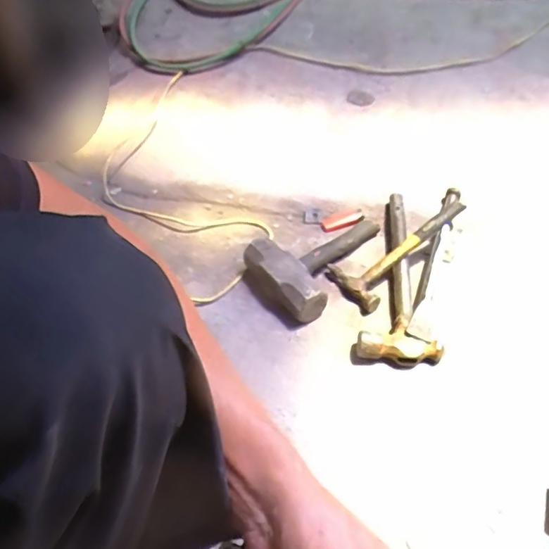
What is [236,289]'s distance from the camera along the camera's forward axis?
2.714 ft

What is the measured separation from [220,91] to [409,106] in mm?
416

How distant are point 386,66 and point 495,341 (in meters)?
0.655

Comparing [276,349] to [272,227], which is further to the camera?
[272,227]

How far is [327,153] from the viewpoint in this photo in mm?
1195

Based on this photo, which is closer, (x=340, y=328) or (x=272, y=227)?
(x=340, y=328)

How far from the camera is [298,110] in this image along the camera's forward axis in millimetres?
1130

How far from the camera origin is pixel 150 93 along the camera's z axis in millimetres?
1153

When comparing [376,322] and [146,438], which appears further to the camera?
[376,322]

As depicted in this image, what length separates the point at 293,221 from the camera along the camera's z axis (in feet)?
3.103

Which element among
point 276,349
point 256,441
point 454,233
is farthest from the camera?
point 454,233

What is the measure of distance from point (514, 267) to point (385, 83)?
1.542ft

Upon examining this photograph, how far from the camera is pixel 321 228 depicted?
932mm

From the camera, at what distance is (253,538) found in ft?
0.953

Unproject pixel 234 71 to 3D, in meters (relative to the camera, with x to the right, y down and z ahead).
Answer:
(-0.088, -0.448, 1.126)

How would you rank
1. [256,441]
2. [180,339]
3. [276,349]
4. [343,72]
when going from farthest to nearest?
[343,72] → [276,349] → [256,441] → [180,339]

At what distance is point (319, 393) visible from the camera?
2.460ft

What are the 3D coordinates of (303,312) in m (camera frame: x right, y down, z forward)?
(0.042, 0.056, 0.760)

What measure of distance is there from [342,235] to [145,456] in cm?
69.1

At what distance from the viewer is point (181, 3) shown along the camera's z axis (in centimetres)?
125.8

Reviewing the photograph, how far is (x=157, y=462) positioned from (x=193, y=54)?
1.104 meters

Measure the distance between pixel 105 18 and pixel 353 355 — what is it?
106.5 cm

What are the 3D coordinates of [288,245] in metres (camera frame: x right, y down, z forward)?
(0.026, -0.052, 0.918)
